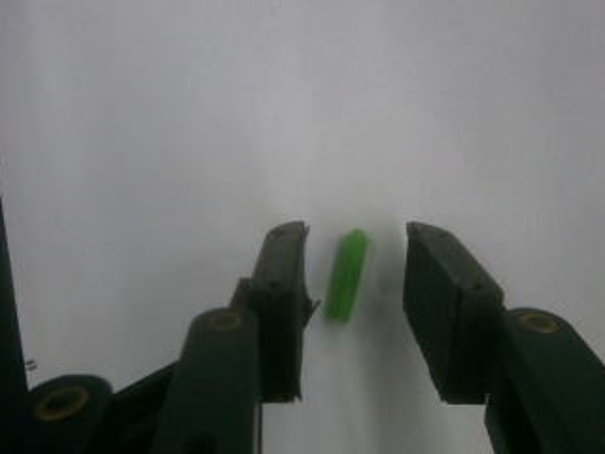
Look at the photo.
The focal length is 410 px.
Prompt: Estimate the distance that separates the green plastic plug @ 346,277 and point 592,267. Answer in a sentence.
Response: My estimate is 2.8 inches.

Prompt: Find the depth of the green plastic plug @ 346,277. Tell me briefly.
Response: Close to 4.5 inches.

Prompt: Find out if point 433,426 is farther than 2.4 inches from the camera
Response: yes

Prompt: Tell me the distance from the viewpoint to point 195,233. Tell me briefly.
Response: About 4.8 inches.

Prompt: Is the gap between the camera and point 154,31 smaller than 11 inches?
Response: yes

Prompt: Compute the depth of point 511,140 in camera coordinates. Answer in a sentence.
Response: Its depth is about 4.6 inches.

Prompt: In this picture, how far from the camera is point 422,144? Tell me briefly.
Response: Approximately 4.7 inches.

